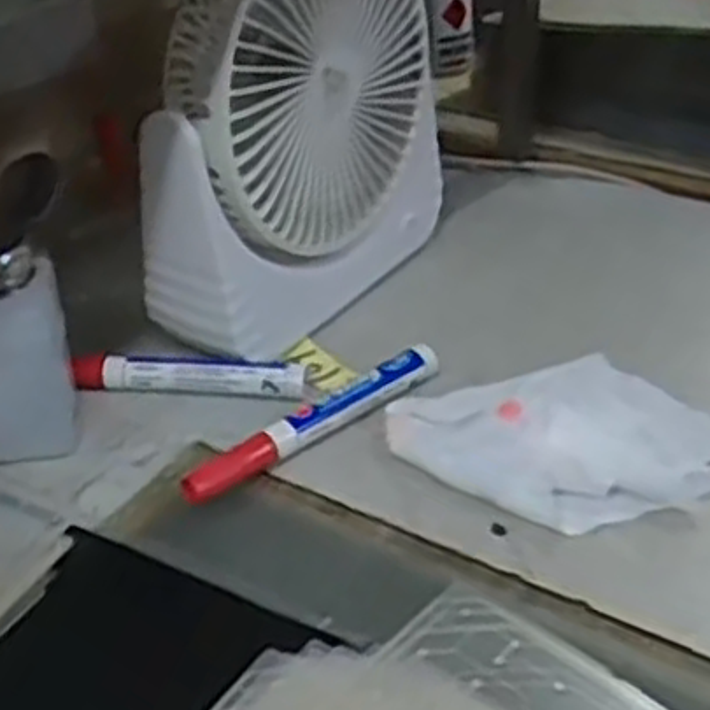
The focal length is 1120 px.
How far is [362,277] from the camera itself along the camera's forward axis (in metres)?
0.609

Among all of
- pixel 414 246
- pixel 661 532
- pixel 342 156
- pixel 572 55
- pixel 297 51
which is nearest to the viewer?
pixel 661 532

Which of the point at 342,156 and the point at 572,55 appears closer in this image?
the point at 342,156

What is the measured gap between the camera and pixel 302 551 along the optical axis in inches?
17.94

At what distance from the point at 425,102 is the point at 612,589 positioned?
291mm

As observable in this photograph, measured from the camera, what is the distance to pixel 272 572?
1.454 feet

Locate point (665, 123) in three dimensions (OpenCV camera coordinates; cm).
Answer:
(20.8, -15.6, 75.9)

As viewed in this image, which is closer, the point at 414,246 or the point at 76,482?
the point at 76,482

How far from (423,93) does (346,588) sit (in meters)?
0.288

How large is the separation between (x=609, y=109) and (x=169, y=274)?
0.393 m

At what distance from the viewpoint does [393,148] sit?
1.935 feet

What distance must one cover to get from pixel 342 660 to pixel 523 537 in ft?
0.404

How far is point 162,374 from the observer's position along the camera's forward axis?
536mm

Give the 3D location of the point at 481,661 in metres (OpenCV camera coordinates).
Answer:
(0.038, 0.094, 0.355)

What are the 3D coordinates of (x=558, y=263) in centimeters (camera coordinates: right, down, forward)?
(11.4, -5.2, 63.4)

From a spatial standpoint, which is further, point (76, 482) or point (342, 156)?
point (342, 156)

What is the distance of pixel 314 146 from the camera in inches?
21.34

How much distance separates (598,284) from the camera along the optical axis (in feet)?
2.027

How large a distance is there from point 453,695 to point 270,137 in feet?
0.884

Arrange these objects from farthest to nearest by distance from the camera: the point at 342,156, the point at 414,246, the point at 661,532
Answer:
the point at 414,246
the point at 342,156
the point at 661,532

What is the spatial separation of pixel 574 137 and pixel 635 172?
68 mm

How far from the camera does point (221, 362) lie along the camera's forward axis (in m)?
0.538

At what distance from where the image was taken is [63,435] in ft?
1.635
